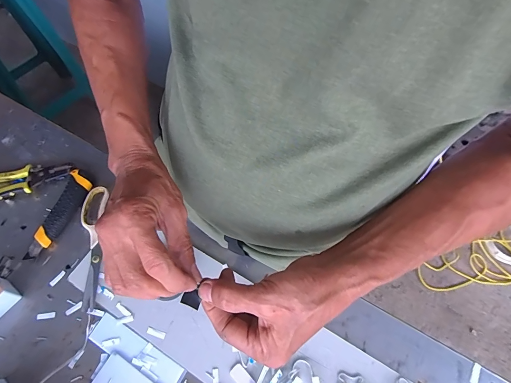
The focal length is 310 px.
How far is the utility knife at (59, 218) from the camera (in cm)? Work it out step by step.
Opposite edges: (79, 169), (29, 259)
Physical span parallel to the image plane ≈ 16.4 cm
Span in the image = sqrt((79 - 29)^2 + (259 - 169)^2) = 103 px
Depth = focal length * physical span / span in the image = 310 * 16.4 / 103 = 49.4 cm
